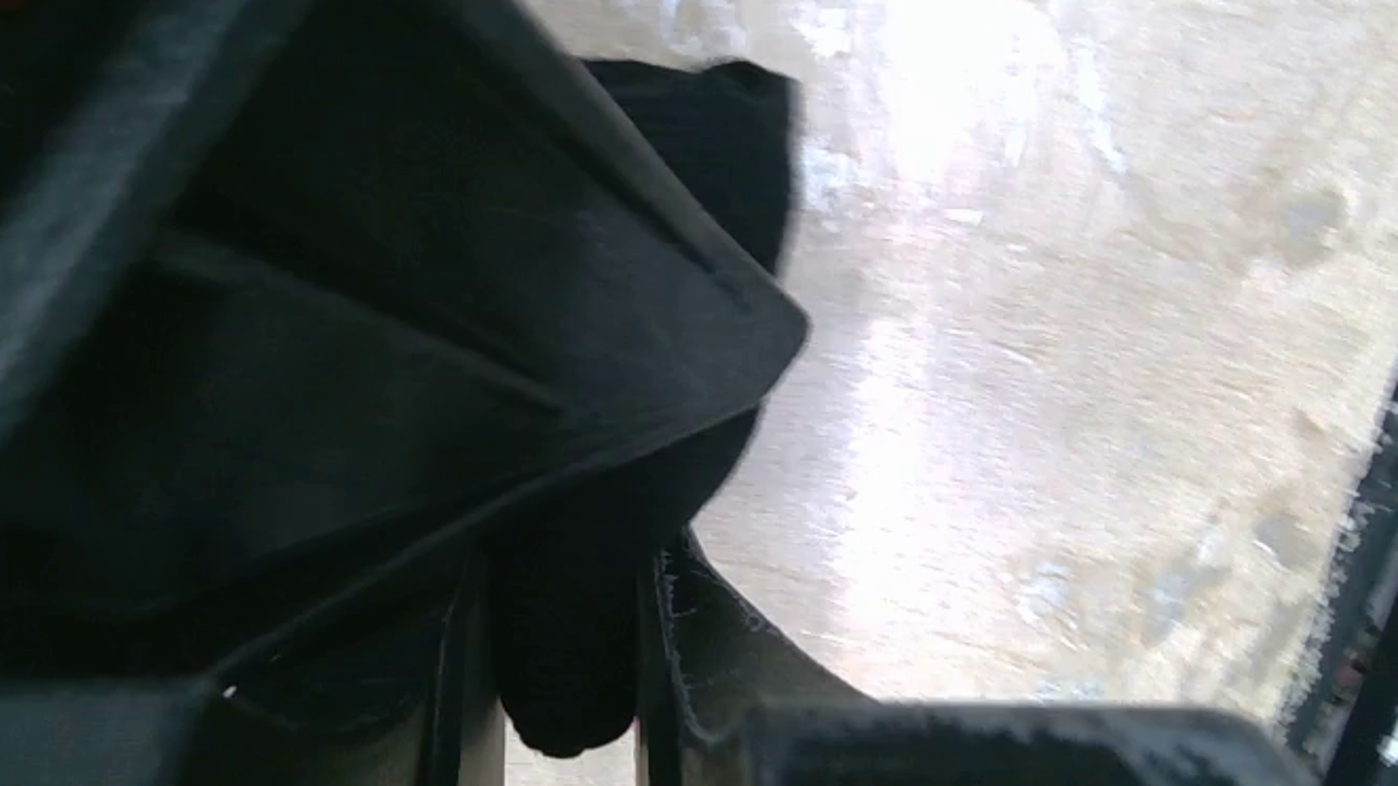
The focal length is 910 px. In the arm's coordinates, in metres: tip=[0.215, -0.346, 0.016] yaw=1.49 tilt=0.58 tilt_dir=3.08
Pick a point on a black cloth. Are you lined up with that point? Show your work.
Black cloth: at (573, 554)
Going straight down, the gripper lands at: (581, 499)
Error right in the image ≈ 0.000 m
Error up in the image ≈ 0.009 m, ignoring height (the point only appears below the landing spot because of the viewpoint)
Image right, in the arm's axes = (cos(yaw), sin(yaw)) = (cos(1.49), sin(1.49)) = (0.081, 0.997)
Image up, in the arm's axes = (-sin(yaw), cos(yaw)) = (-0.997, 0.081)
Move = error right · image right + error up · image up = 0.000 · (0.081, 0.997) + 0.009 · (-0.997, 0.081) = (-0.009, 0.001) m
Target = tip + move = (0.215, -0.346) + (-0.009, 0.001) = (0.206, -0.345) m
Distance to move = √((-0.009)² + 0.001²) = 0.009 m
Lined up (within 0.02 m)? 0.009 < 0.02, so yes
